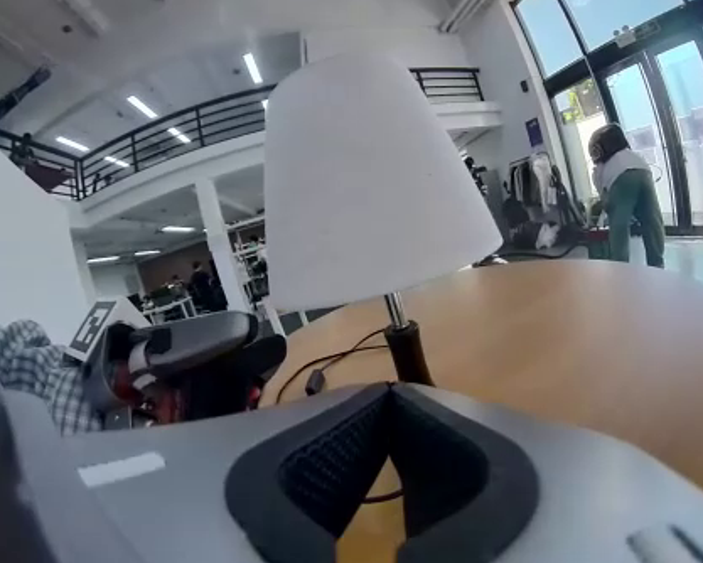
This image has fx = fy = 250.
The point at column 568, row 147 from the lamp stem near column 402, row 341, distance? 14.7ft.
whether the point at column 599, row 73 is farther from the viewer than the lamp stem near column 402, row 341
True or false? True.
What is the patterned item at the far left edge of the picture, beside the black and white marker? Checked cloth
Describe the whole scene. A gripper is up close to a lamp with a white shade and a dark base, which stands by a round wooden table. Another gripper-like device and some checked cloth are on the left. Behind them is a large, bright indoor space with a railed upper level, tall glass doors and a person bending over on the right.
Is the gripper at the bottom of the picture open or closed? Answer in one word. Closed
